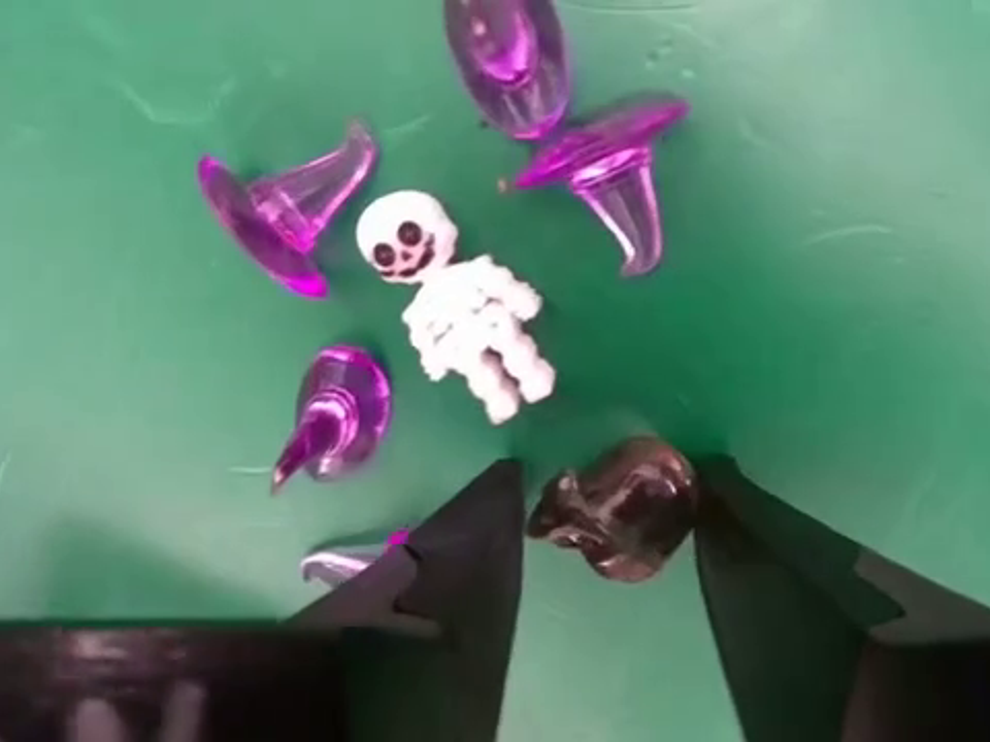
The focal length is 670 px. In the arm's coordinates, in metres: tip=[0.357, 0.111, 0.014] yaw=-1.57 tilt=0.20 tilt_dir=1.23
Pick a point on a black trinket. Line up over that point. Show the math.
Black trinket: pixel (617, 506)
Spot straight below the gripper: (613, 487)
Gap right in the picture ≈ 0.001 m
Gap up in the picture ≈ 0.004 m
Picture right, in the arm's axes = (cos(yaw), sin(yaw)) = (cos(-1.57), sin(-1.57)) = (0.001, -1.000)
Picture up, in the arm's axes = (-sin(yaw), cos(yaw)) = (1.000, 0.001)
Move = gap right * picture right + gap up * picture up = 0.001 * (0.001, -1.000) + 0.004 * (1.000, 0.001) = (0.004, -0.001) m
New position = tip + move = (0.357, 0.111) + (0.004, -0.001) = (0.361, 0.110) m
Distance to move = sqrt(0.004^2 + (-0.001)^2) = 0.004 m
Lined up to begin with (within 0.02 m)? 0.004 < 0.02, so yes
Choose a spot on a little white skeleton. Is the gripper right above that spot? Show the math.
Little white skeleton: pixel (460, 310)
Spot straight below the gripper: (613, 487)
Gap right in the picture ≈ -0.022 m
Gap up in the picture ≈ 0.030 m
Picture right, in the arm's axes = (cos(yaw), sin(yaw)) = (cos(-1.57), sin(-1.57)) = (0.001, -1.000)
Picture up, in the arm's axes = (-sin(yaw), cos(yaw)) = (1.000, 0.001)
Move = gap right * picture right + gap up * picture up = -0.022 * (0.001, -1.000) + 0.030 * (1.000, 0.001) = (0.030, 0.022) m
New position = tip + move = (0.357, 0.111) + (0.030, 0.022) = (0.387, 0.133) m
Distance to move = sqrt(0.030^2 + 0.022^2) = 0.037 m
Lined up (within 0.02 m)? 0.037 >= 0.02, so no
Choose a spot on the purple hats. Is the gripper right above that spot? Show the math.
Purple hats: pixel (592, 165)
Spot straight below the gripper: (613, 487)
Gap right in the picture ≈ -0.004 m
Gap up in the picture ≈ 0.050 m
Picture right, in the arm's axes = (cos(yaw), sin(yaw)) = (cos(-1.57), sin(-1.57)) = (0.001, -1.000)
Picture up, in the arm's axes = (-sin(yaw), cos(yaw)) = (1.000, 0.001)
Move = gap right * picture right + gap up * picture up = -0.004 * (0.001, -1.000) + 0.050 * (1.000, 0.001) = (0.050, 0.004) m
New position = tip + move = (0.357, 0.111) + (0.050, 0.004) = (0.407, 0.115) m
Distance to move = sqrt(0.050^2 + 0.004^2) = 0.050 m
Lined up (within 0.02 m)? 0.050 >= 0.02, so no
